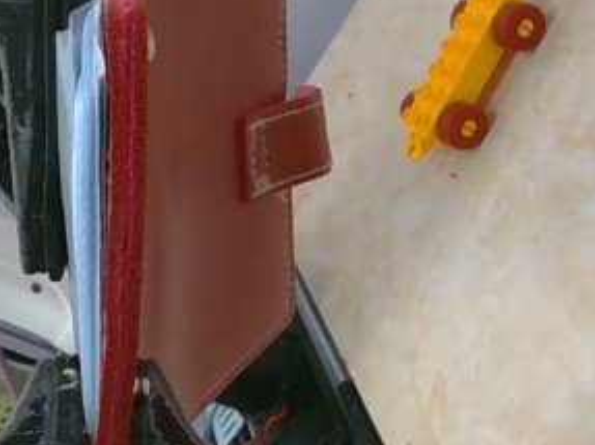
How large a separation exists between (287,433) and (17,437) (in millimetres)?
502

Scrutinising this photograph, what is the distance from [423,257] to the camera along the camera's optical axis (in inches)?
22.18

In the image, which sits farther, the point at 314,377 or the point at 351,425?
the point at 314,377

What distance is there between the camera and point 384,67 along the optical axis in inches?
27.30

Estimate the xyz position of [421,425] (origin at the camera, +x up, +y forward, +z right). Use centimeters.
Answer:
(-11.1, 50.3, 6.5)

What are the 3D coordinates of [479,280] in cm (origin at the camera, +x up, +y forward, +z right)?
(-3.2, 51.3, 9.6)

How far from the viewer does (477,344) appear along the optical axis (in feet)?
1.625

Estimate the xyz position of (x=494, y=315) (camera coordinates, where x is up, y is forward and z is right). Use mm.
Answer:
(-49, 492, 100)

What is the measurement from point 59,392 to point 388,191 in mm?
515

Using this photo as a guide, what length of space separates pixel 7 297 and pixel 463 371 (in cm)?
26.1

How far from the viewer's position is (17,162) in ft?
0.526

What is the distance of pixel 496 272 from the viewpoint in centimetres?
50.6

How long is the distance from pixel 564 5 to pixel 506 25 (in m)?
0.034

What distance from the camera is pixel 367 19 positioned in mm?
746

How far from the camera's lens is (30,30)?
17.3 cm

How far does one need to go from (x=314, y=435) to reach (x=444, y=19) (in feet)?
0.981

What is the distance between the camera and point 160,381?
125 mm

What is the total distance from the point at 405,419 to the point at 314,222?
21.2cm

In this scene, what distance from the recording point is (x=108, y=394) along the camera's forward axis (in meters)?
0.102
